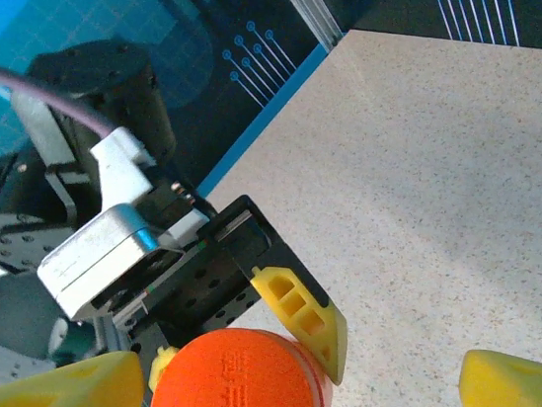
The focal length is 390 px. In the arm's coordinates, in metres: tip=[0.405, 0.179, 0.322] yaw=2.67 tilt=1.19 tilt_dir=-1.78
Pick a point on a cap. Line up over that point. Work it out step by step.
Cap: pixel (235, 396)
Going straight down, the gripper lands: below the picture
Error right in the picture ≈ -0.028 m
Error up in the picture ≈ 0.000 m
Picture right, in the arm's axes = (cos(yaw), sin(yaw)) = (cos(2.67), sin(2.67)) = (-0.891, 0.454)
Picture up, in the arm's axes = (-sin(yaw), cos(yaw)) = (-0.454, -0.891)
Move = error right × picture right + error up × picture up = -0.028 × (-0.891, 0.454) + 0.000 × (-0.454, -0.891) = (0.025, -0.013) m
Target = tip + move = (0.405, 0.179) + (0.025, -0.013) = (0.430, 0.166) m
Length of the move = √(0.025² + (-0.013)²) = 0.028 m
Lined up before the move (within 0.02 m)? 0.028 ≥ 0.02, so no
